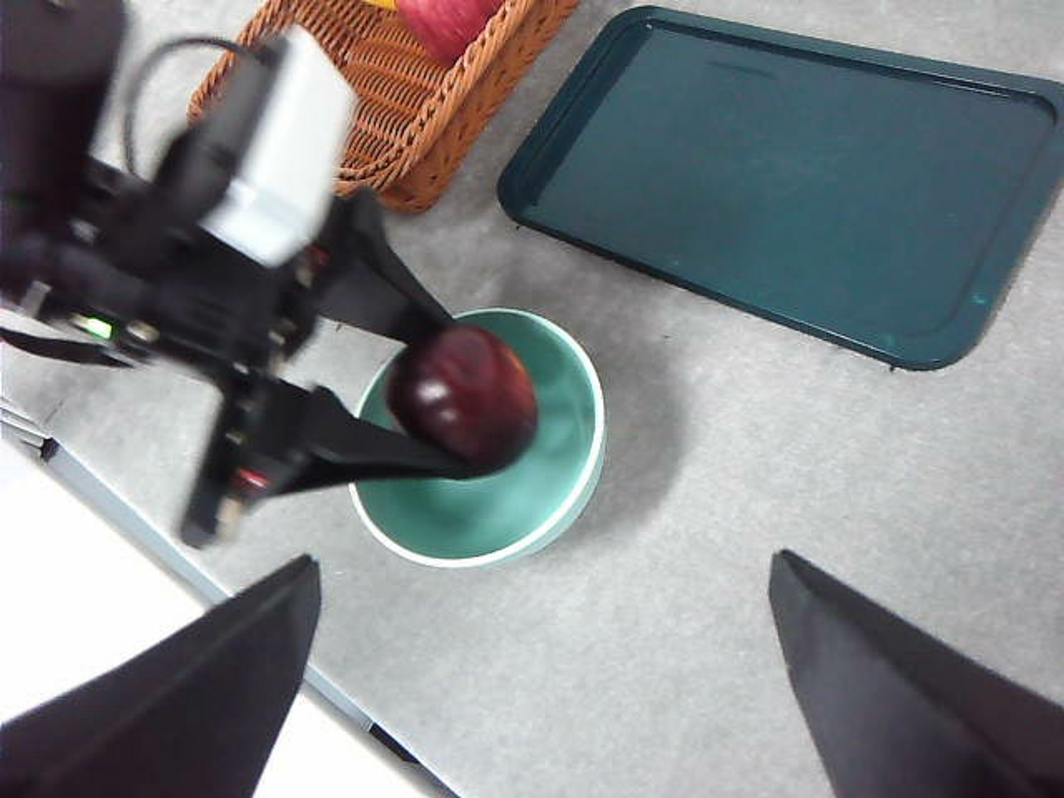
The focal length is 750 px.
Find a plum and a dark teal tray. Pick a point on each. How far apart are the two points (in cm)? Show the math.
Plum: at (469, 394), depth ≈ 28.7 cm
Dark teal tray: at (798, 167), depth ≈ 38.6 cm
Offset across the image ≈ 19.8 cm
Depth offset = 38.6 - 28.7 = 9.9 cm
Distance = sqrt(offset across the image^2 + depth offset^2) = sqrt(19.8^2 + 9.9^2) = 22.1 cm
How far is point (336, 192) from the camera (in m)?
0.401
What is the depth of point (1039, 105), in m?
0.356
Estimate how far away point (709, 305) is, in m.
0.375
